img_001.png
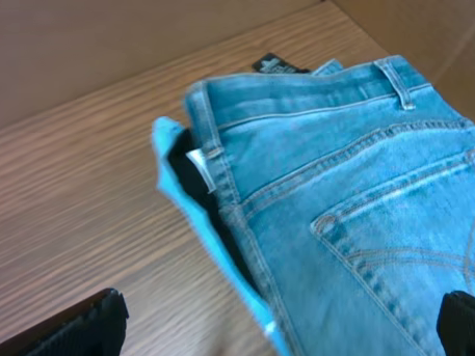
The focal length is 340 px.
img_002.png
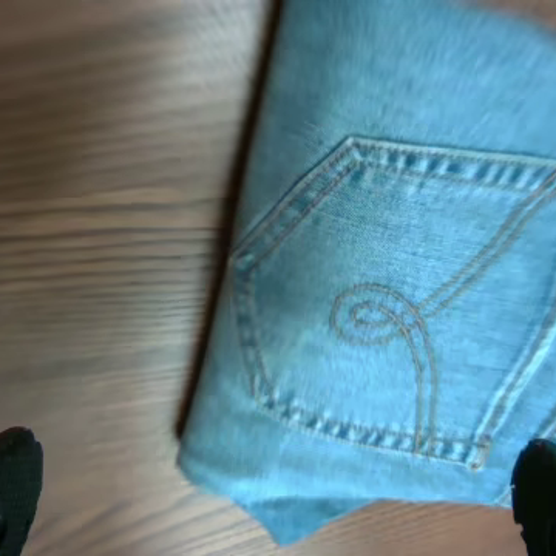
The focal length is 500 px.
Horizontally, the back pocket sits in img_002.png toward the right.
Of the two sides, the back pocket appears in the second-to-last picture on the right.
